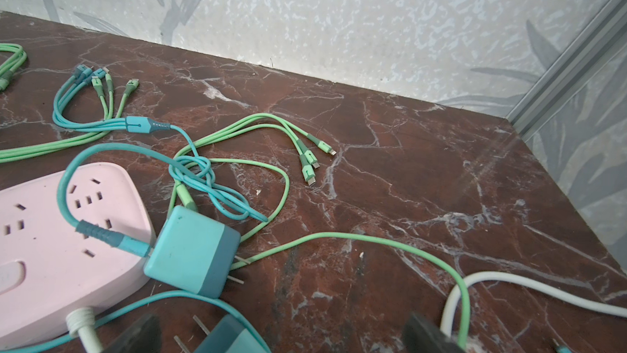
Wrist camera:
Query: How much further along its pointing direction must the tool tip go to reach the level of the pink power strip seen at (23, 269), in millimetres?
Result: 40 millimetres along the approach axis.
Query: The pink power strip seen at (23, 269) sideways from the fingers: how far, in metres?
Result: Best guess: 0.139 metres left.
